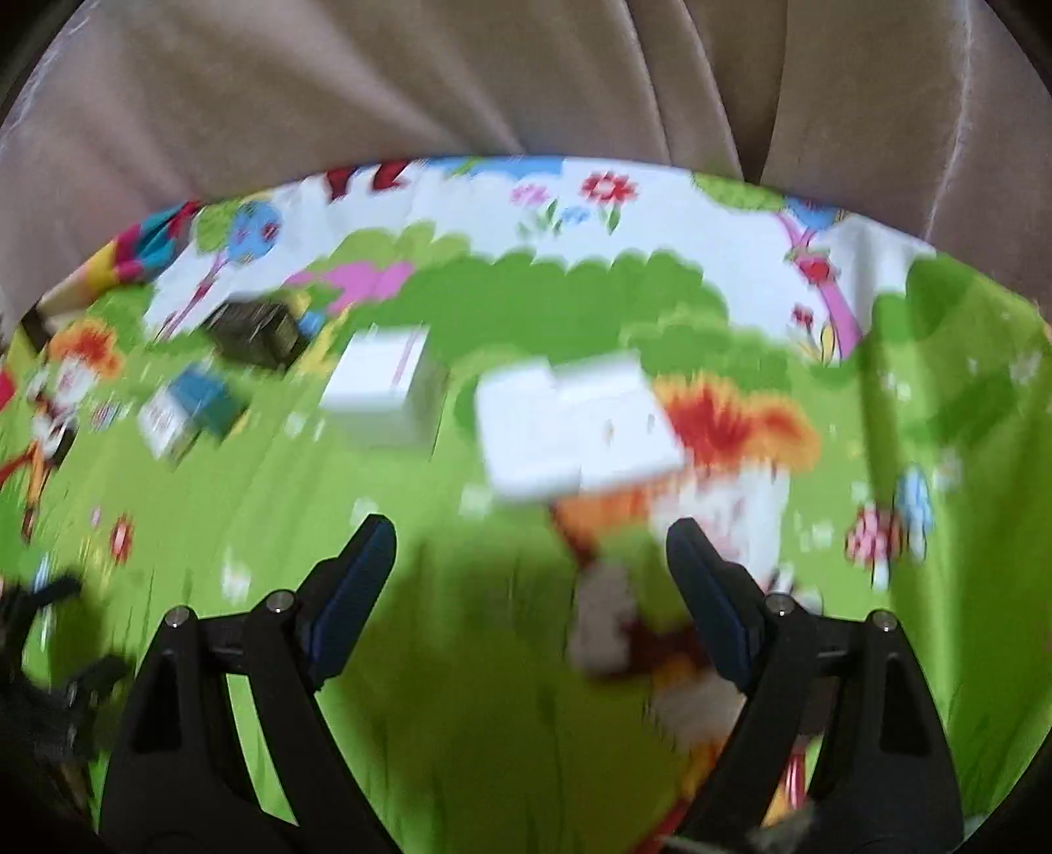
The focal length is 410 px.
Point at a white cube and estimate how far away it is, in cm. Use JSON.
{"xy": [385, 389], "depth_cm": 15.3}
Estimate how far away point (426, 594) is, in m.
0.138
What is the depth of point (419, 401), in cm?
16.6
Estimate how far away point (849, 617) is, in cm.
11.0
